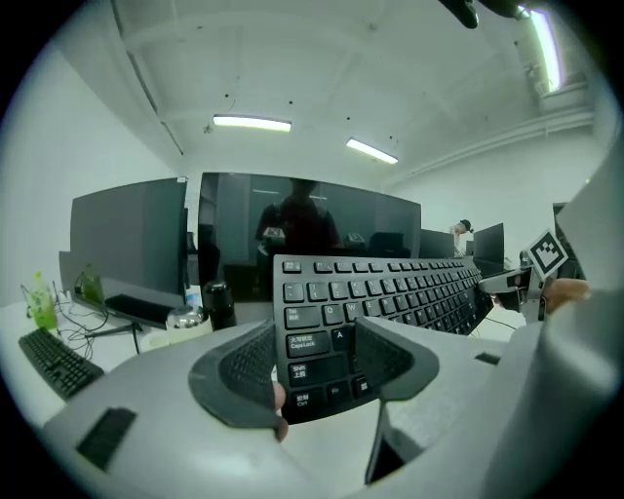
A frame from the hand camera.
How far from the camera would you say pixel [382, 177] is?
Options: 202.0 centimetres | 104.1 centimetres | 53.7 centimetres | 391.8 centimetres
391.8 centimetres
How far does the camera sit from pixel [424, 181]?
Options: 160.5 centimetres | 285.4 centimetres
285.4 centimetres
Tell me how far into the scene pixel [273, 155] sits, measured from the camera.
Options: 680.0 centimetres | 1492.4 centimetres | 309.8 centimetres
309.8 centimetres
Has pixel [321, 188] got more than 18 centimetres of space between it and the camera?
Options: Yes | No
Yes
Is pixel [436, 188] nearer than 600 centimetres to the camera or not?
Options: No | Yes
Yes
